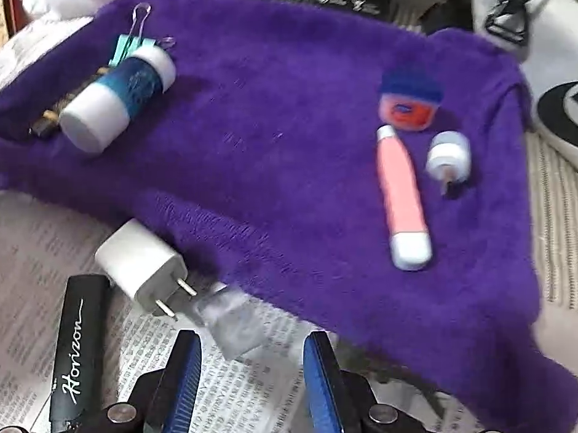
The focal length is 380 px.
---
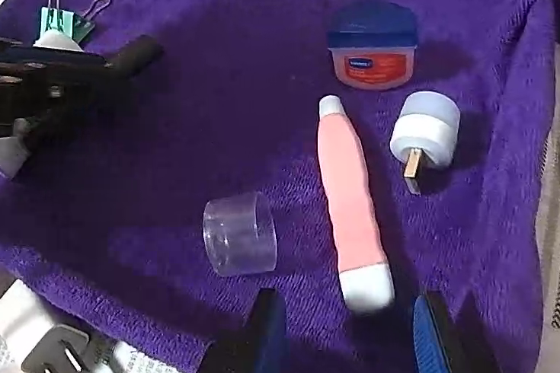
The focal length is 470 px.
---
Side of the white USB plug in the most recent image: right.
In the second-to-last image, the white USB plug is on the left.
